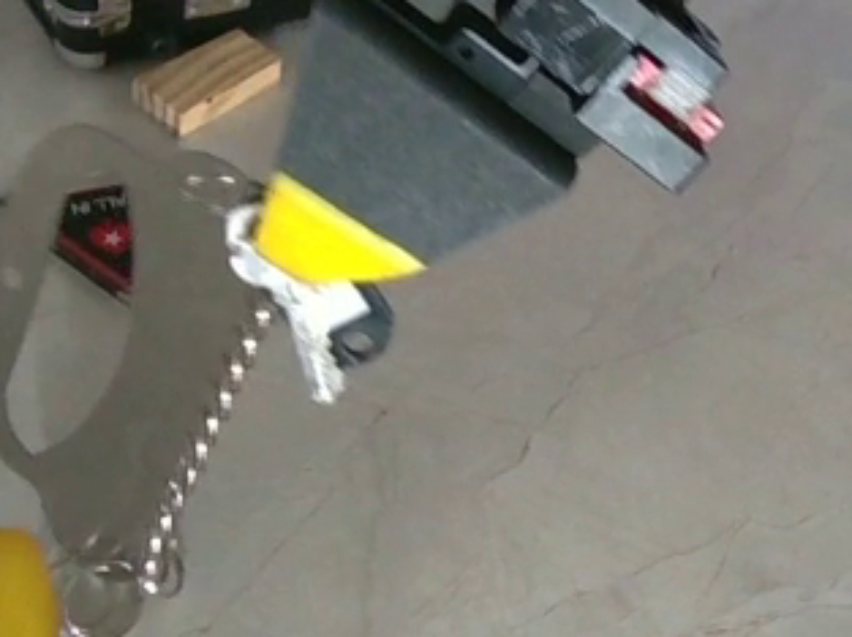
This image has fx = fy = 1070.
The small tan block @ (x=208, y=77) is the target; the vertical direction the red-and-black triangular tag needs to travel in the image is up.
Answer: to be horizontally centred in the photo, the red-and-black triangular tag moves right.
